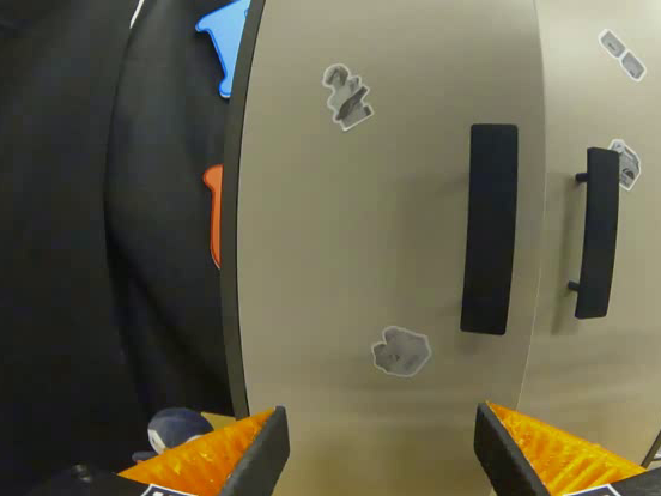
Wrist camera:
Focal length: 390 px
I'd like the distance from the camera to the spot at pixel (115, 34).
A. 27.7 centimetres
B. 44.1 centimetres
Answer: B
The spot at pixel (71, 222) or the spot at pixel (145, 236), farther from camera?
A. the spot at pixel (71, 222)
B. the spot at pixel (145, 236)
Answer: B
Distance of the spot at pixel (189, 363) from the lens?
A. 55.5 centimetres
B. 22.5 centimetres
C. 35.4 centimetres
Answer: A
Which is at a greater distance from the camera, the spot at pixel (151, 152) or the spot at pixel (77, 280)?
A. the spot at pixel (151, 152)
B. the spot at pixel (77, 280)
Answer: A
